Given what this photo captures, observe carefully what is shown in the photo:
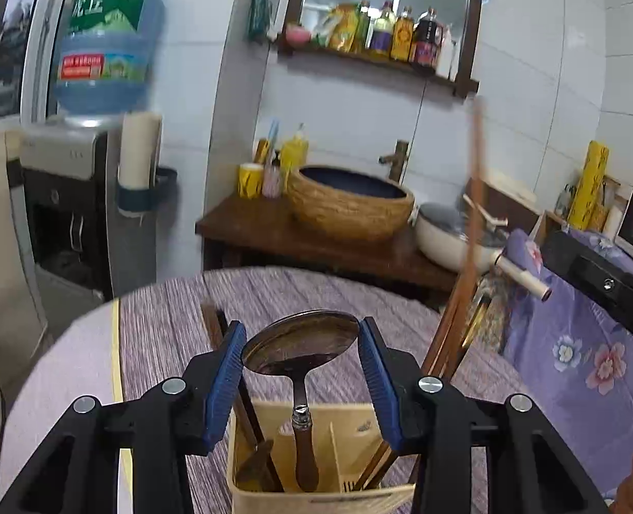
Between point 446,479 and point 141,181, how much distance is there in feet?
2.403

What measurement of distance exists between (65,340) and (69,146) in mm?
434

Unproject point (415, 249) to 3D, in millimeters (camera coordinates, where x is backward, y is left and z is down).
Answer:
(-920, -301, -23)

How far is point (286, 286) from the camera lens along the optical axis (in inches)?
23.70

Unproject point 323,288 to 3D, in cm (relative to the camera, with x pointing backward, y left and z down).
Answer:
(-62.6, -1.4, 6.4)

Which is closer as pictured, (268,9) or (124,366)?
(124,366)

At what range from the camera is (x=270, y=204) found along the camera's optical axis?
3.356 ft

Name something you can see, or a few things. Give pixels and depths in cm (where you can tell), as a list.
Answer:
- cream utensil basket [317, 511]: 16.1 cm
- water dispenser [96, 189]
- dark metal spoon [301, 350]: 12.4 cm
- woven basket basin [350, 204]: 76.7 cm

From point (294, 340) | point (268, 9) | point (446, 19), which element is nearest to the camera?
point (294, 340)

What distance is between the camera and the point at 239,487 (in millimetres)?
140

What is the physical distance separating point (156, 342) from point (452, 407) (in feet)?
1.394

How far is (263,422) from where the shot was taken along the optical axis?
199mm

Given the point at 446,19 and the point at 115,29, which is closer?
the point at 115,29

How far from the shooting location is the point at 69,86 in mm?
478

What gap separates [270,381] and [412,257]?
0.591 m

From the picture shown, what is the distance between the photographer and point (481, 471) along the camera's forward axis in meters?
0.296

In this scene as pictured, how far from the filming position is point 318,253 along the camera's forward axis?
31.07 inches

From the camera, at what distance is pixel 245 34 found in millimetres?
735
